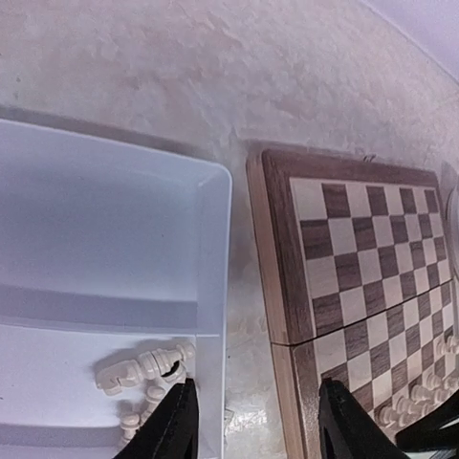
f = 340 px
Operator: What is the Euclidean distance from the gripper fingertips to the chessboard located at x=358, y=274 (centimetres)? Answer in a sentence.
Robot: The distance separating the chessboard located at x=358, y=274 from the fingertips is 20.4 centimetres.
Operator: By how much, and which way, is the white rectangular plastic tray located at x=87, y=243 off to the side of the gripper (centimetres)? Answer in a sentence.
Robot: Measured sideways from the fingers, the position of the white rectangular plastic tray located at x=87, y=243 is 10.1 centimetres left.
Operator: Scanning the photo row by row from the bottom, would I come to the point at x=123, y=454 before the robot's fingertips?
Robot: Yes.
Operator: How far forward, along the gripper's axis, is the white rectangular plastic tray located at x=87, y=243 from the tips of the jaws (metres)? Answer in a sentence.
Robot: In the gripper's forward direction, the gap from the tips to the white rectangular plastic tray located at x=87, y=243 measures 0.102 metres.
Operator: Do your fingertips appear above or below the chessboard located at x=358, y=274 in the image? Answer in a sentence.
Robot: The fingertips appear below the chessboard located at x=358, y=274 in the image.
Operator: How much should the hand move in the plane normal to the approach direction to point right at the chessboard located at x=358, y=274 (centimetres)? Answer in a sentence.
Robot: To center the chessboard located at x=358, y=274 on the tool axis, the gripper moves 8.9 centimetres right and 6.9 centimetres down.
